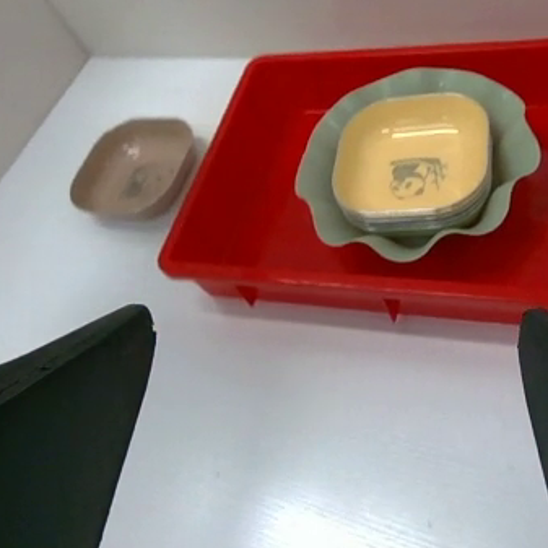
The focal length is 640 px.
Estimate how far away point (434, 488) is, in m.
0.483
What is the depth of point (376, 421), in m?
0.525
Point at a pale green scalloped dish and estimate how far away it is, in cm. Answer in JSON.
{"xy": [514, 145], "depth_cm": 57.7}
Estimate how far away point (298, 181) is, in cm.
61.3
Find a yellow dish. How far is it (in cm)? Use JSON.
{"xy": [413, 155], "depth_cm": 62.9}
